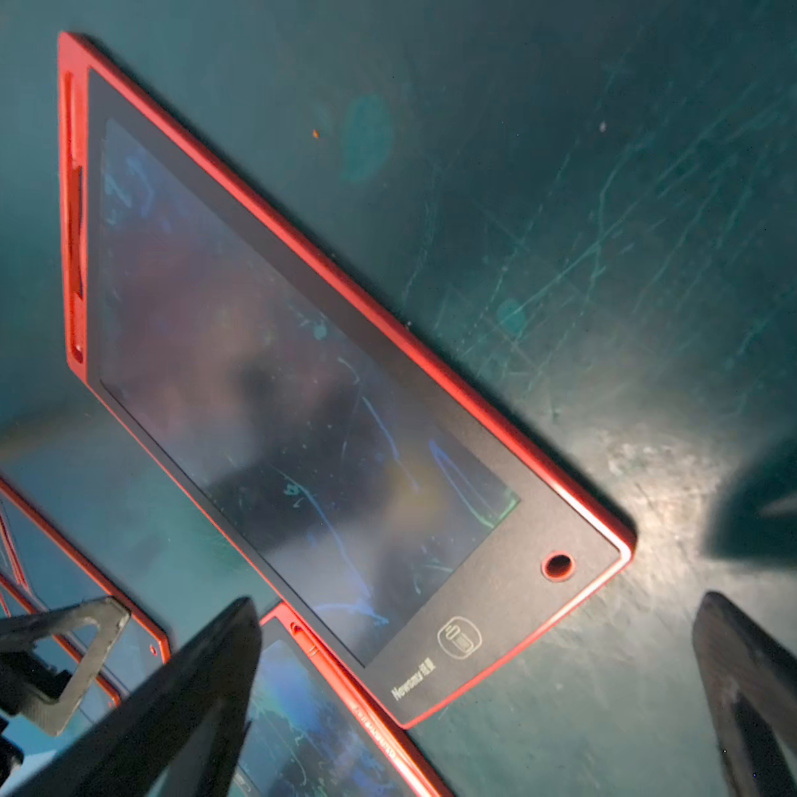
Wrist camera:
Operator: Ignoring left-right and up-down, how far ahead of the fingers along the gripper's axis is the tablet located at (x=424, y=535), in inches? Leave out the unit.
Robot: 1.8
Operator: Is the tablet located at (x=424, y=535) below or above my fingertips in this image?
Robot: above
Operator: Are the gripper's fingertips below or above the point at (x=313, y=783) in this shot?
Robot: above
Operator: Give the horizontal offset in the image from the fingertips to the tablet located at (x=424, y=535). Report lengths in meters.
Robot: 0.019 left
